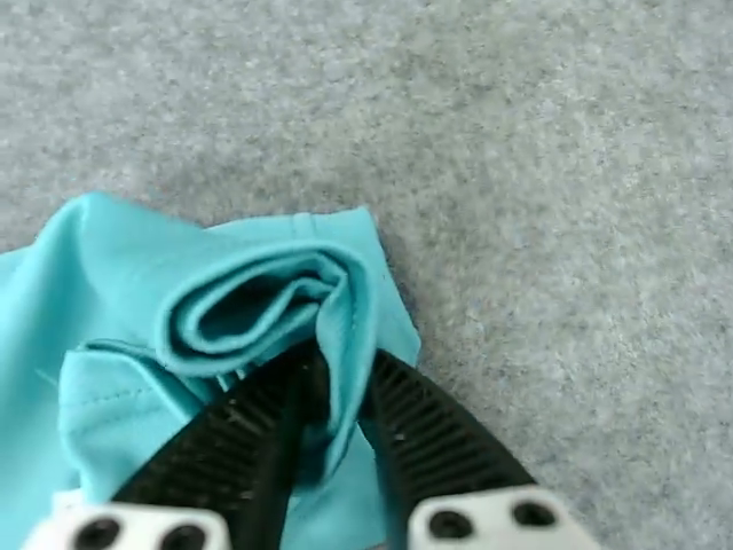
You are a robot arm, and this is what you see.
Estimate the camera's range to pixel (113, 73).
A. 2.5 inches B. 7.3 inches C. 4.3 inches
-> B.
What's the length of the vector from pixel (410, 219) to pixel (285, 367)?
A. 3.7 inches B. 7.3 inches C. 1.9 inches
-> A.
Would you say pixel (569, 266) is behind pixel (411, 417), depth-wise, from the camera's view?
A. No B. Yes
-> B.
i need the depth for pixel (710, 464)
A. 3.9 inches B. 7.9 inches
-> B.
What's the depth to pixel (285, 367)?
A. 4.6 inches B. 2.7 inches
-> A.
